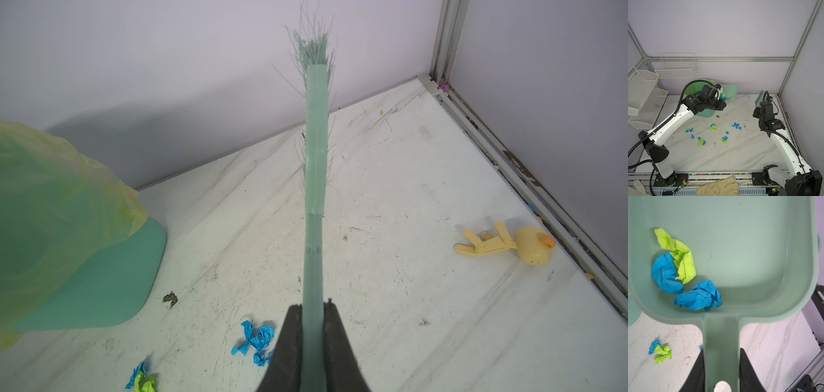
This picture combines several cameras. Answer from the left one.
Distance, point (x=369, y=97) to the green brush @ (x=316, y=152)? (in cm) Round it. 46 centimetres
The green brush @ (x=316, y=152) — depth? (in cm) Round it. 10 centimetres
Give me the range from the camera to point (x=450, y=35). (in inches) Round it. 17 inches
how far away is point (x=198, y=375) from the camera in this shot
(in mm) 320 millimetres
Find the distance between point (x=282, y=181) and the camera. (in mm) 447 millimetres
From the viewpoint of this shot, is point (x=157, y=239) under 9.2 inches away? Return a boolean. False
